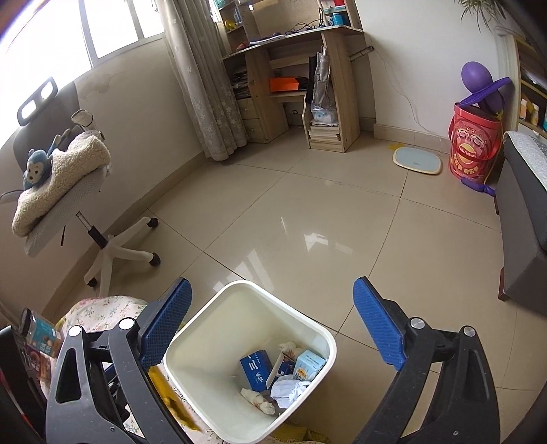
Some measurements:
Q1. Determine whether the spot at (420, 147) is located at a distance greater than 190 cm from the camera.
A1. no

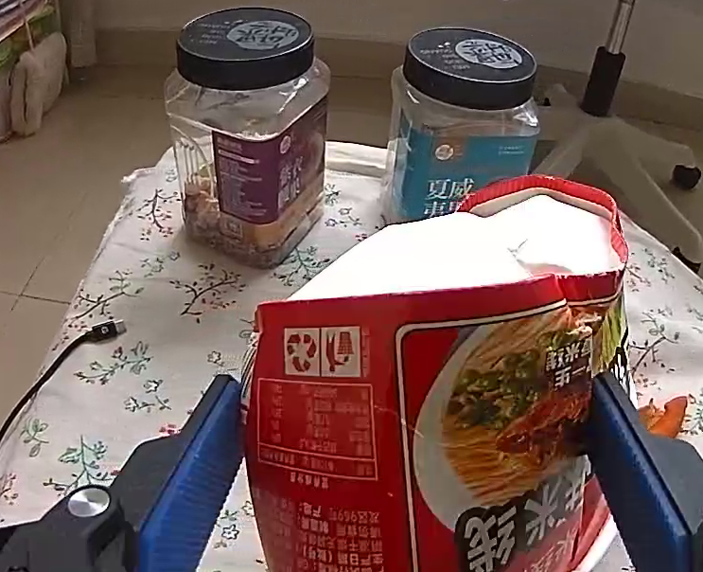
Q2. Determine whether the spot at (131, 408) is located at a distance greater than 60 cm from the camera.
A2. no

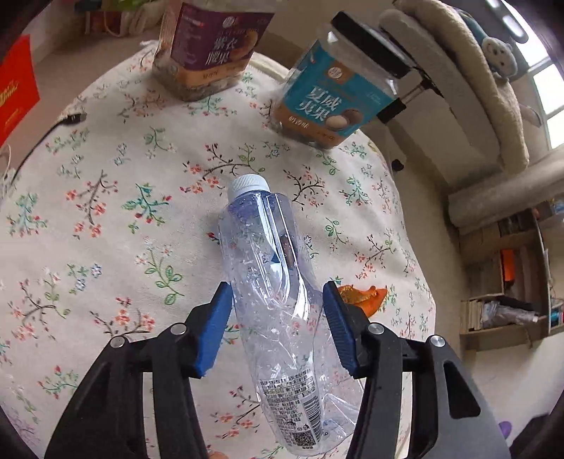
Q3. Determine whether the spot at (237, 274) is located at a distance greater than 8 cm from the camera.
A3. yes

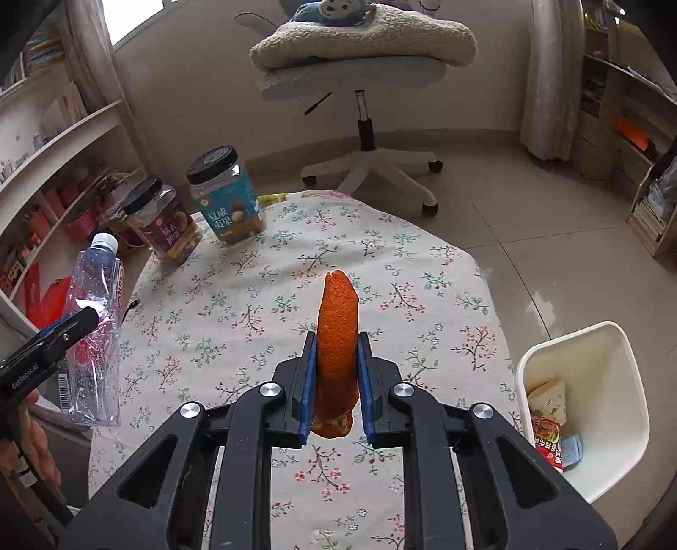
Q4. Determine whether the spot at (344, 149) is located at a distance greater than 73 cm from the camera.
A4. yes

